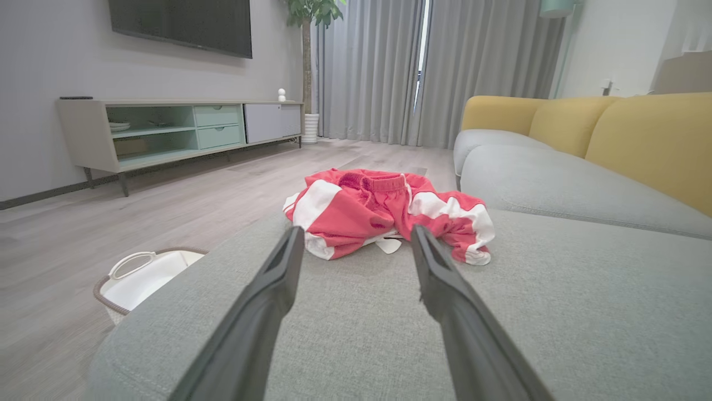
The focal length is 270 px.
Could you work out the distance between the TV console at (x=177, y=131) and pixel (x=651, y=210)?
About 2.353 metres.
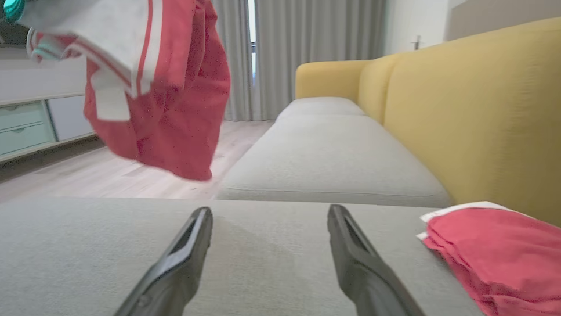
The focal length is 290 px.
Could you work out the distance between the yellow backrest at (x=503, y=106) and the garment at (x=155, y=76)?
About 0.603 metres.
